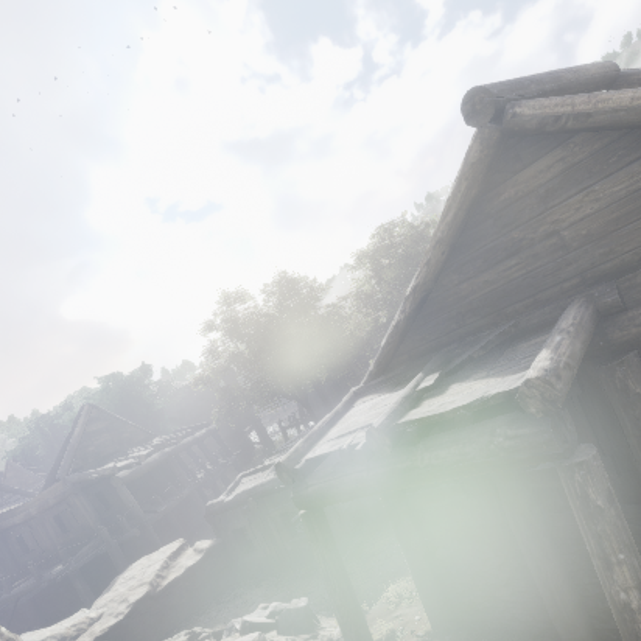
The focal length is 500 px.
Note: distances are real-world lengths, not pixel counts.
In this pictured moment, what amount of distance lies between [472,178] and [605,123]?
156 cm

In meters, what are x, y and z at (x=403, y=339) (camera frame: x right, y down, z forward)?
(1.43, 0.39, 8.54)

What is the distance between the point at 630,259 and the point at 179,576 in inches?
588

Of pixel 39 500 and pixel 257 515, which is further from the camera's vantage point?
pixel 39 500

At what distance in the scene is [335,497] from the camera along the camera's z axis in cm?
704

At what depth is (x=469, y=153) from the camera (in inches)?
265

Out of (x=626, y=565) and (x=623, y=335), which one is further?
(x=623, y=335)

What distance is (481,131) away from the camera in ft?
21.5

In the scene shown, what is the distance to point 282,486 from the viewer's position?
15.0 m

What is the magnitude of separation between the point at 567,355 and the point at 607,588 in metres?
2.37

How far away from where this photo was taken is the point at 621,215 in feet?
19.8

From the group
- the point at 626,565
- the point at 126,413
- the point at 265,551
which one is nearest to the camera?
the point at 626,565

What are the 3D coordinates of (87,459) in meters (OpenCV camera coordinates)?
(-11.30, 6.89, 23.60)

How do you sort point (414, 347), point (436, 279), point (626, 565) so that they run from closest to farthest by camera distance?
1. point (626, 565)
2. point (436, 279)
3. point (414, 347)

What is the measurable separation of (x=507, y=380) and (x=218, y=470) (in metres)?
26.0

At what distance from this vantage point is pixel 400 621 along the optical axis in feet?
31.3

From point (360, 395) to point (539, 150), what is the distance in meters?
4.93

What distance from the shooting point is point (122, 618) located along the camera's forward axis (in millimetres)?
12946

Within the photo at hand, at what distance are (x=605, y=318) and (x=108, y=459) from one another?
2403 cm

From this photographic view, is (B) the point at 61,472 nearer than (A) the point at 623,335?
No

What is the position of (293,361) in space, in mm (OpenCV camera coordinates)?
(-1637, 2708, 30187)

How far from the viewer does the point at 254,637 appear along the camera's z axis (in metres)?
9.03

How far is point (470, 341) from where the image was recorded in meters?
7.65
